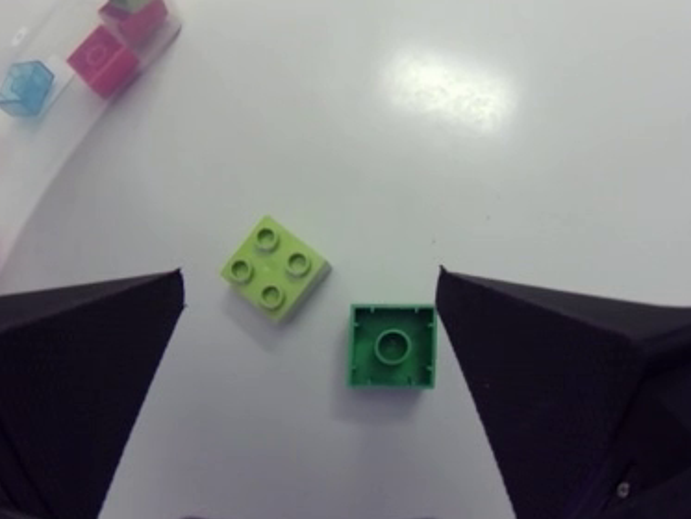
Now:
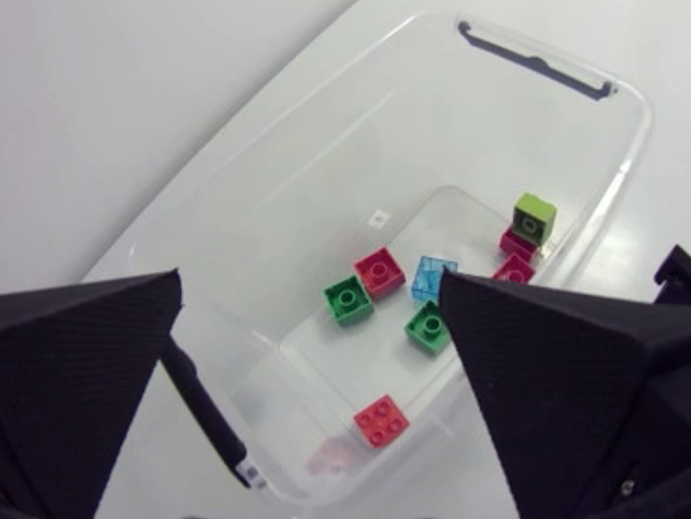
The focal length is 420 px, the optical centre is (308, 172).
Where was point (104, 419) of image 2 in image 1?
on the gripper
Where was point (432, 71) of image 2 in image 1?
out of view
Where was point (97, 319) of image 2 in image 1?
on the gripper
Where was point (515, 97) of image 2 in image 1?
out of view
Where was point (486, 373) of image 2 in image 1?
on the gripper
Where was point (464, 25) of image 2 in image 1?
out of view
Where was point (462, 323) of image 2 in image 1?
on the gripper
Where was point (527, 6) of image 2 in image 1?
out of view
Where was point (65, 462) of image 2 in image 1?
on the gripper
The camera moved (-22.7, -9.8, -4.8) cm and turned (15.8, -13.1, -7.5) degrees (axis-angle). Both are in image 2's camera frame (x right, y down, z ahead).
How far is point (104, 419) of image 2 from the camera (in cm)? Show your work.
Same point in image 1: it moves with the camera, so can't triangulate
Depth: about 6.3 cm
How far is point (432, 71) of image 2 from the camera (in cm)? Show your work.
Same point in image 1: out of view, so can't triangulate
Depth: about 31.2 cm
